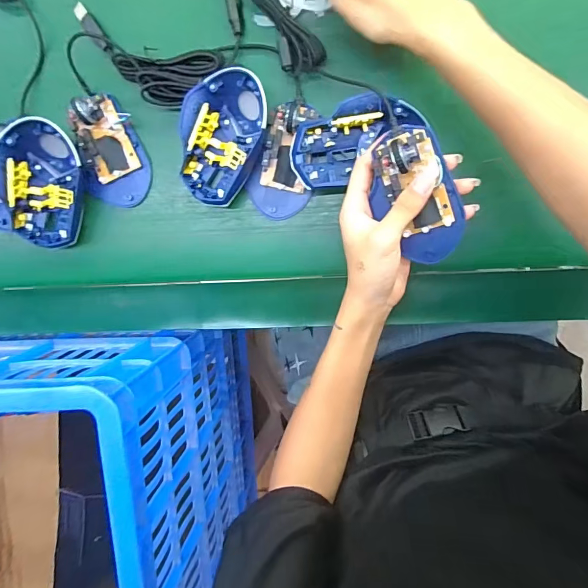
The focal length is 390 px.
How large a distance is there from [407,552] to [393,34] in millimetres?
387

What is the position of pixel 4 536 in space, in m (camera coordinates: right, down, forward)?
(-0.503, 0.422, 0.721)

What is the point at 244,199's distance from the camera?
0.40 m

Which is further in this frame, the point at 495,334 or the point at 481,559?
the point at 495,334

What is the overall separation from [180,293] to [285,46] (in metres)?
0.26

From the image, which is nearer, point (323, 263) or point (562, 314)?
point (323, 263)

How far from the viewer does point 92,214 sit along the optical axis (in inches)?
16.10

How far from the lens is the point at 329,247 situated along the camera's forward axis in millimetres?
394

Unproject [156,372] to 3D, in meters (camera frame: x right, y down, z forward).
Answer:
(-0.131, 0.075, 0.384)

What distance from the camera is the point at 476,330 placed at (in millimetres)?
456

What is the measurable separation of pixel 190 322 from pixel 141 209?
127 millimetres

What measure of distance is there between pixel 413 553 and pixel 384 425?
14.2 centimetres

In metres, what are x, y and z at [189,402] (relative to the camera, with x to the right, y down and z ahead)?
(-0.119, 0.124, 0.456)

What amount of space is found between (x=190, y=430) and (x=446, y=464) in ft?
0.91

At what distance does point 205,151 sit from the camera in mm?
367

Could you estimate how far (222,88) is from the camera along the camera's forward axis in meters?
0.34

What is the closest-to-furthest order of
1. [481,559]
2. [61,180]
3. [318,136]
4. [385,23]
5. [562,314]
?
[481,559] < [385,23] < [318,136] < [61,180] < [562,314]

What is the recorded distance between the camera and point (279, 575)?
0.30 m

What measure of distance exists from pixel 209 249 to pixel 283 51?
0.20m

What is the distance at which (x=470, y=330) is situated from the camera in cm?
45.4

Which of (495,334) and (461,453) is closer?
(461,453)

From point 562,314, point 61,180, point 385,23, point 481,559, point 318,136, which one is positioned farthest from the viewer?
point 562,314

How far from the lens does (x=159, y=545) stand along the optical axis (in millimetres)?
389
